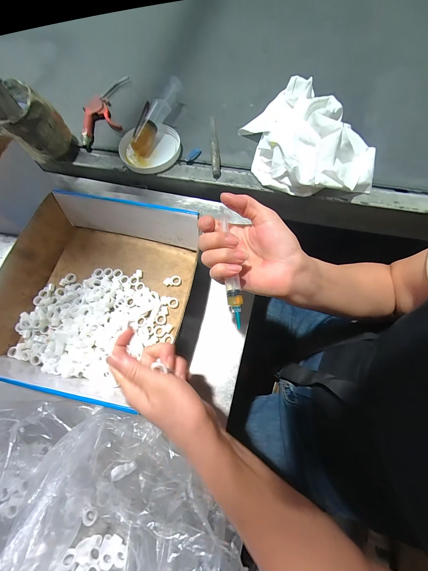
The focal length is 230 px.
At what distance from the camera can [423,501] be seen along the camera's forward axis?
19.7 centimetres

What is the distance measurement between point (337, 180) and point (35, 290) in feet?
1.86

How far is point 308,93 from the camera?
50.4 centimetres

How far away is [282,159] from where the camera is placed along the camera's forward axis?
41.3 centimetres

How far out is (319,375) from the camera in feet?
1.22

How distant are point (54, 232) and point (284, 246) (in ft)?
1.36

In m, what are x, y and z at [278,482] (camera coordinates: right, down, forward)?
(0.064, 0.196, 0.227)

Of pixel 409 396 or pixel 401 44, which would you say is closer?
pixel 409 396

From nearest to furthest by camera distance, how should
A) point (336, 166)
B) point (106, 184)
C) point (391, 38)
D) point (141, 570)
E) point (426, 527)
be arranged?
point (426, 527)
point (141, 570)
point (336, 166)
point (106, 184)
point (391, 38)

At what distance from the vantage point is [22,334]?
0.37m

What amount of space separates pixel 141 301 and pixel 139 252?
0.10 meters

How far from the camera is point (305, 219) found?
1.619ft

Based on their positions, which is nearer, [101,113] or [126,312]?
[126,312]

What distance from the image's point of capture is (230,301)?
0.784 feet

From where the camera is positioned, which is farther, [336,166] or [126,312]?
[336,166]

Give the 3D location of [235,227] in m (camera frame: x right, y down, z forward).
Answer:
(0.025, -0.067, 0.267)

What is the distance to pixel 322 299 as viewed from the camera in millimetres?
262

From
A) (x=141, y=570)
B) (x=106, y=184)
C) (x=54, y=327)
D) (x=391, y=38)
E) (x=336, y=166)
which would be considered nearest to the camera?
(x=141, y=570)

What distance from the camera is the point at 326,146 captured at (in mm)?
407

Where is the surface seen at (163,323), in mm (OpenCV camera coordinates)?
(-85, 63, 381)

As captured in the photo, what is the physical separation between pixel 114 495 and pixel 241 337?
0.26 meters

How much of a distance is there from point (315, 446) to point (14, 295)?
1.849ft

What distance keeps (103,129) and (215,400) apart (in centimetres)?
63.9
